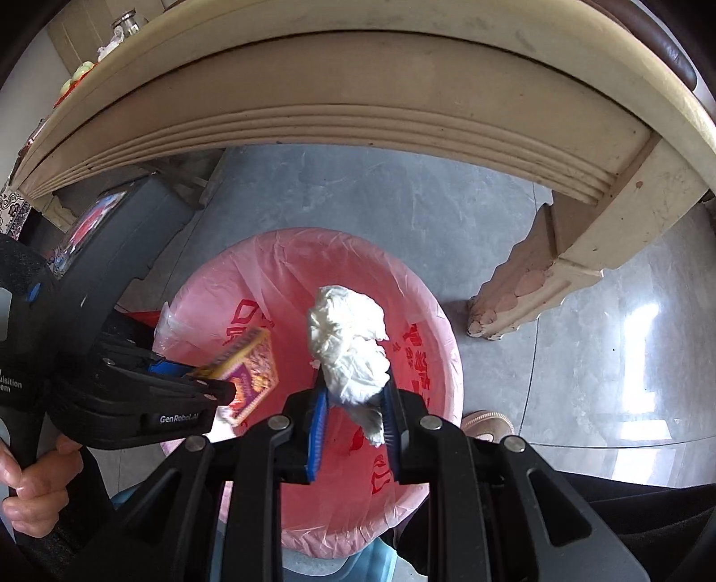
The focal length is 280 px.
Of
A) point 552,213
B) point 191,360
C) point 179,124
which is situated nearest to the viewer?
point 179,124

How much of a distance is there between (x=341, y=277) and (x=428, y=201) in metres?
0.392

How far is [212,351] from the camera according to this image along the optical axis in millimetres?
257

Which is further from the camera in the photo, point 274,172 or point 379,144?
point 274,172

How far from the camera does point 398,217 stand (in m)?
0.537

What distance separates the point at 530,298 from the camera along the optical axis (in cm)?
25.7

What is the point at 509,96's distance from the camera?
3.20 inches

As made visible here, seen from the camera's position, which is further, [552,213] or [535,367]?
[535,367]

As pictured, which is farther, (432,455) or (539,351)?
(539,351)

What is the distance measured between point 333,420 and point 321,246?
0.988 ft

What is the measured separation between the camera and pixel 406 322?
0.723ft

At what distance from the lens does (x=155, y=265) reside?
566mm

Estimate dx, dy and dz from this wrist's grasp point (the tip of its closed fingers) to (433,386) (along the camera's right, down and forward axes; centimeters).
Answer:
(5.9, 2.8, 6.9)

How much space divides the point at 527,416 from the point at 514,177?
55.2cm

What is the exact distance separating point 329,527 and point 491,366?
1.240ft

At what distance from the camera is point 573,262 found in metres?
0.177

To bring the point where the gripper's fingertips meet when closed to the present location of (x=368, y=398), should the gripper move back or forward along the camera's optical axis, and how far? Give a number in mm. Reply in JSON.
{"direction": "back", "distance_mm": 36}

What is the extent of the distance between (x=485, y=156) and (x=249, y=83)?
13.8 cm

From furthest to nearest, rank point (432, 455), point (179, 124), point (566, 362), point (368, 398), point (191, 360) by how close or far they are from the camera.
point (566, 362), point (191, 360), point (179, 124), point (368, 398), point (432, 455)

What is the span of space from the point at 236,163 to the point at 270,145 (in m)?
0.105

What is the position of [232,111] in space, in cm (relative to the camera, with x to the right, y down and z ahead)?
(-7.7, -12.1, 13.1)

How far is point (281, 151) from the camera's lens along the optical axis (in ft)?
2.101

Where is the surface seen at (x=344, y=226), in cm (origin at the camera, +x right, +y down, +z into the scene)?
(-2.1, -15.2, 54.0)

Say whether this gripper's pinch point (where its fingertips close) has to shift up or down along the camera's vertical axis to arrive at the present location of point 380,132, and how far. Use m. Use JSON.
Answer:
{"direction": "up", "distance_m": 0.133}

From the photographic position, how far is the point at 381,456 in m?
0.245

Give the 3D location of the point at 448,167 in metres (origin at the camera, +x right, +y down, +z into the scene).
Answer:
(0.225, -0.321, 0.576)

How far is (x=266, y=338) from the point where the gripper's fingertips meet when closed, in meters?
0.113
